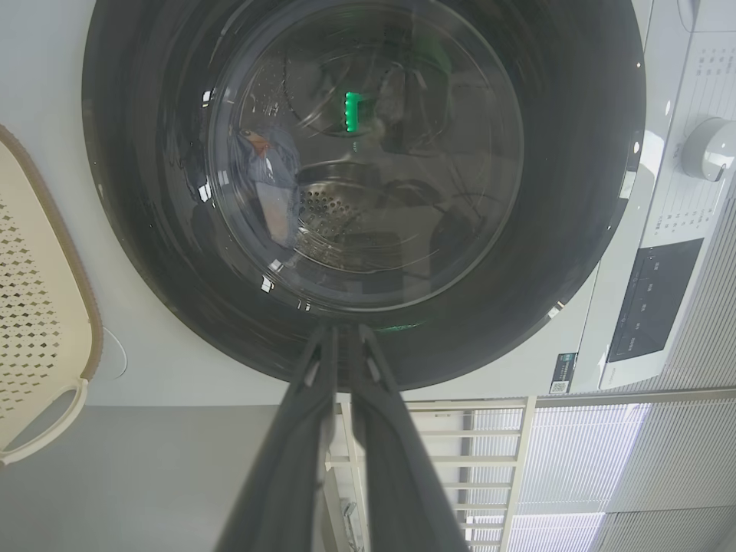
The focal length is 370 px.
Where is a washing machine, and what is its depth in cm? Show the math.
Position in the image: (453, 156)
Endpoints: (101, 202), (721, 202)
Size in the image = 721 − 101 = 620 px
Physical size ≈ 56.6 cm
Distance = focal length × physical size / size in the image = 370 × 56.6 / 620 = 33.8 cm
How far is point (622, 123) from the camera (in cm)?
27.8
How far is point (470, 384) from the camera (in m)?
0.44
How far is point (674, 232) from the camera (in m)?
0.34
